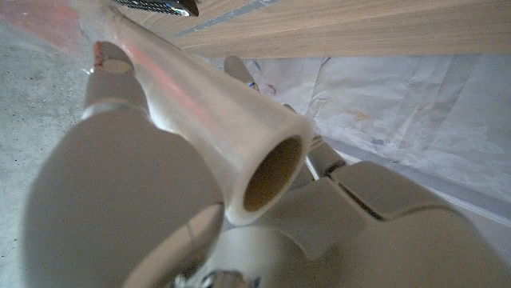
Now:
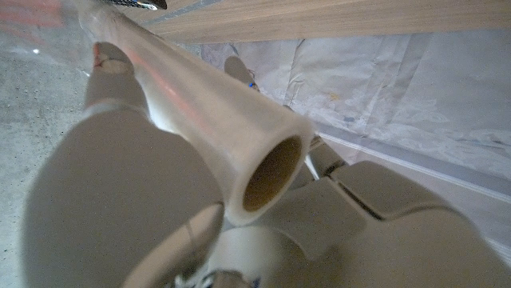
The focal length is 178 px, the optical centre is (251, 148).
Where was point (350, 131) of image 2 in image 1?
[378, 154]
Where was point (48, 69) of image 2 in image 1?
[84, 71]
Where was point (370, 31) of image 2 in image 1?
[406, 50]
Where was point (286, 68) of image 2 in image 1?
[309, 85]
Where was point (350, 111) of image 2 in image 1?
[379, 133]
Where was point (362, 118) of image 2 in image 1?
[392, 141]
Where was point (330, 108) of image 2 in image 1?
[356, 128]
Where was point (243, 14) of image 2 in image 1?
[271, 26]
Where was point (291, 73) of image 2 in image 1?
[314, 90]
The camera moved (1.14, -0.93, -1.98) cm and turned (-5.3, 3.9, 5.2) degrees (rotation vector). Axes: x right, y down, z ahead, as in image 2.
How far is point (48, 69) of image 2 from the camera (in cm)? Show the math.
In image 1: (84, 71)
Lens distortion: small, but non-square pixels can throw off triangulation
Estimated depth: about 55.9 cm
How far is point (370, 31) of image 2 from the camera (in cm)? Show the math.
In image 1: (406, 50)
Lens distortion: small, but non-square pixels can throw off triangulation
Estimated depth: about 33.1 cm
